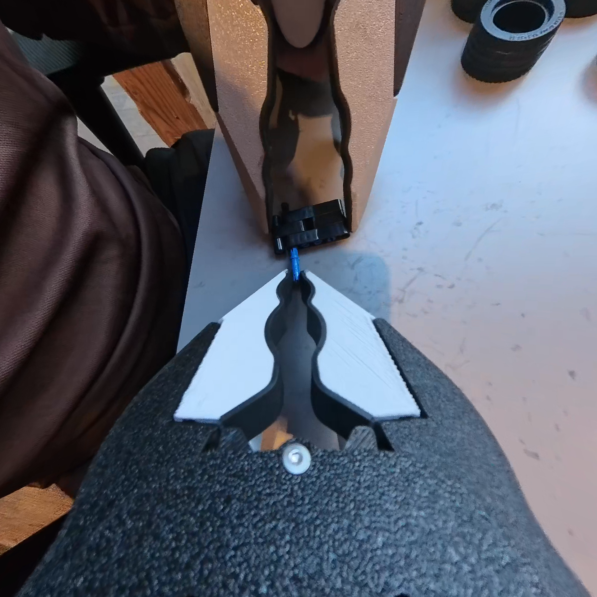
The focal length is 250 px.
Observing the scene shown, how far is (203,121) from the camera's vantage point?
772 mm

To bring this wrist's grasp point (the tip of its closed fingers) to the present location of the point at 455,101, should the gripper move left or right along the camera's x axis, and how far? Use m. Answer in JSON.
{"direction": "right", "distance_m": 0.101}

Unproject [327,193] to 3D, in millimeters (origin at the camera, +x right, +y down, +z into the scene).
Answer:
(19, -69, 164)

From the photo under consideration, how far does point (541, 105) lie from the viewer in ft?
0.493

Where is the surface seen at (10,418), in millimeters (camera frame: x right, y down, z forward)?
(-168, 70, 146)

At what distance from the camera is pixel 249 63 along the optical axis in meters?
0.109

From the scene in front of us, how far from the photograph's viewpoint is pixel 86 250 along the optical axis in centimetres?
16.8

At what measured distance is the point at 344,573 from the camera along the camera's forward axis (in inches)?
1.50

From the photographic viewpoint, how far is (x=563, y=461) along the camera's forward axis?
0.113 m

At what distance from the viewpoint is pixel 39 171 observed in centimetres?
15.7

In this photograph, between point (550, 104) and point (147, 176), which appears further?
point (147, 176)

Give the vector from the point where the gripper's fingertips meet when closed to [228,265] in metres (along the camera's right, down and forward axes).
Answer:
(-0.046, -0.008, 0.013)

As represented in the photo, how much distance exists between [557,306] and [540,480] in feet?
0.268

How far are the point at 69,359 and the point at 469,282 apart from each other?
248 mm

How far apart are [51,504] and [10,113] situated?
4.286ft

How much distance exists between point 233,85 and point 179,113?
0.849 m

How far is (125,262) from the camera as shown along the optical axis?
0.191 meters

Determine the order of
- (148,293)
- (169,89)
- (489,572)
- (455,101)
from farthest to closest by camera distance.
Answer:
(169,89) → (148,293) → (455,101) → (489,572)

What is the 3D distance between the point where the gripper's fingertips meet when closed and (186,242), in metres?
0.185

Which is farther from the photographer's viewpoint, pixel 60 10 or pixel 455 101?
pixel 60 10

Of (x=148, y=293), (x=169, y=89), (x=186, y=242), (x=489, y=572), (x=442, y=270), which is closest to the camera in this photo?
(x=489, y=572)

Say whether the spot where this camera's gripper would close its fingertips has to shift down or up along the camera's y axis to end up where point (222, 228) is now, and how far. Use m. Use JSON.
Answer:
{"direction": "up", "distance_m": 0.035}

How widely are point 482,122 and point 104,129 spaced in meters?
0.481

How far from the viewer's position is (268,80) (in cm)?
11.2

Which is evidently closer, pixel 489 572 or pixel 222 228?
pixel 489 572

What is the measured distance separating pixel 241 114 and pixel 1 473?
254 millimetres

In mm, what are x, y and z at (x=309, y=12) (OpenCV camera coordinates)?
(5, -135, 119)
